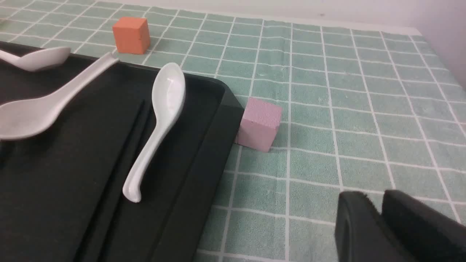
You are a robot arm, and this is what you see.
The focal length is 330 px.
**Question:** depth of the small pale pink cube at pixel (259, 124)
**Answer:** Close to 28.8 centimeters.

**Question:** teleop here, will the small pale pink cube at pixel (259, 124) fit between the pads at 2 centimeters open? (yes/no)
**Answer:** no

